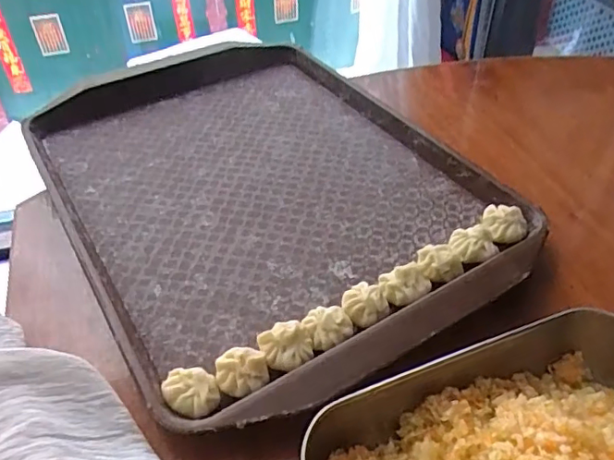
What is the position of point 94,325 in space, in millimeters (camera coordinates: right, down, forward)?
(-141, 64, 358)

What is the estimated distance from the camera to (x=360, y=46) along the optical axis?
1.574 m

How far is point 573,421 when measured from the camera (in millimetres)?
236

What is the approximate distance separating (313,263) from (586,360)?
0.591 feet

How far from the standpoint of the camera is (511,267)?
0.345 metres

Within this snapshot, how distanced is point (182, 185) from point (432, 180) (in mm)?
211

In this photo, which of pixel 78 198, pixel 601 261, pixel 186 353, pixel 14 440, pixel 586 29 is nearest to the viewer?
pixel 14 440

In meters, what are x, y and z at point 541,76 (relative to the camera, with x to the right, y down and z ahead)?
(0.241, -0.158, 0.554)

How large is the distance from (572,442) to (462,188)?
24.8 centimetres

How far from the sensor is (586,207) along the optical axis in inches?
17.10

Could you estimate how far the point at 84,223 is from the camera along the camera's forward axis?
0.418m

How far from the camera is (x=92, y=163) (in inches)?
19.15

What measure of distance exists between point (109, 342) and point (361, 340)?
0.167 meters

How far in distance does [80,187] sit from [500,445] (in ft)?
1.239

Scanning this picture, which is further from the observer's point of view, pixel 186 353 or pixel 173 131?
pixel 173 131

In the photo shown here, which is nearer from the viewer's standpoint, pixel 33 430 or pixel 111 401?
pixel 33 430

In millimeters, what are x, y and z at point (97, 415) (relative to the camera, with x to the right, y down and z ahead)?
(-107, 95, 275)

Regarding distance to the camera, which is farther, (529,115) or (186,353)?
(529,115)

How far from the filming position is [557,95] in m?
0.528

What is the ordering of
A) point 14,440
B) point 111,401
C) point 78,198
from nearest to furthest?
point 14,440 → point 111,401 → point 78,198

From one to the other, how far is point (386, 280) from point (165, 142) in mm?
264

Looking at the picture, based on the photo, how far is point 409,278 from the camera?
1.158ft

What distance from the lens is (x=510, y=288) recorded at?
1.099 feet
